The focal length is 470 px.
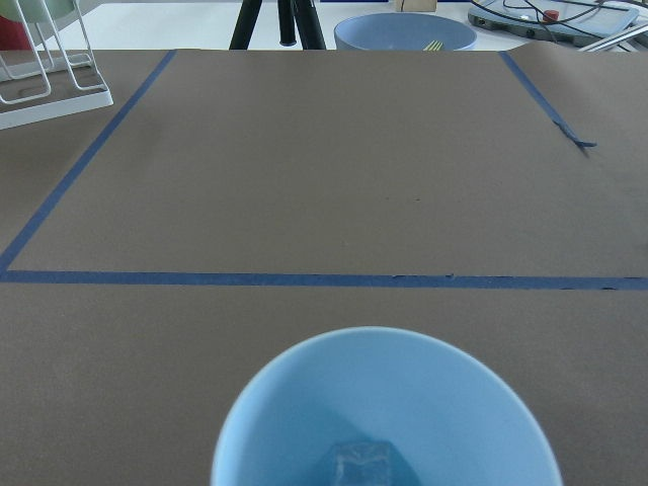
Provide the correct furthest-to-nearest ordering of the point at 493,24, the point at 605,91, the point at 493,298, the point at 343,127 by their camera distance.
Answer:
the point at 493,24, the point at 605,91, the point at 343,127, the point at 493,298

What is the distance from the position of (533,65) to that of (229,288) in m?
0.454

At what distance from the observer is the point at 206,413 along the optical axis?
0.210 metres

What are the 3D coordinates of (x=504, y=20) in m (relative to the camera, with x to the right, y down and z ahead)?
(0.358, -0.448, 0.934)

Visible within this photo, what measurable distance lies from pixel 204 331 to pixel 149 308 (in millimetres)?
37

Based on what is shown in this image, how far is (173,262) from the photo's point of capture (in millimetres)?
286

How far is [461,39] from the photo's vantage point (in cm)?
66.7

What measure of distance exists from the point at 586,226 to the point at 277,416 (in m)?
0.254

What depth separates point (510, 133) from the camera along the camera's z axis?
1.345 ft

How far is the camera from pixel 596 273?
0.276 metres

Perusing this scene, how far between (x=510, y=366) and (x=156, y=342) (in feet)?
0.578

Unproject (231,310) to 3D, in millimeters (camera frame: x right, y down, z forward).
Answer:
(-51, 35, 256)

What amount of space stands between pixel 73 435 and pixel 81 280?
0.100 metres

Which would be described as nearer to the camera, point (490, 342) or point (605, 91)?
point (490, 342)

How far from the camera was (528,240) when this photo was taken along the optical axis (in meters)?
0.299

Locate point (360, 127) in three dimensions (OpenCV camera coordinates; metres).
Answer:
(0.032, -0.106, 0.420)

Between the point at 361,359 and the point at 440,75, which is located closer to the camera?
the point at 361,359

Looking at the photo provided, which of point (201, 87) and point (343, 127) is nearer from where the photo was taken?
point (343, 127)

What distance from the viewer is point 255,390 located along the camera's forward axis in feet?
0.468

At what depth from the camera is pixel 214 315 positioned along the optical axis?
25.4cm

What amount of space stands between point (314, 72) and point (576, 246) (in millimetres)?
341

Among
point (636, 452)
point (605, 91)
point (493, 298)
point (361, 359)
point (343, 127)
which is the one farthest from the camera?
point (605, 91)

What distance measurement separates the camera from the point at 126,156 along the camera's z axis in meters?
0.382
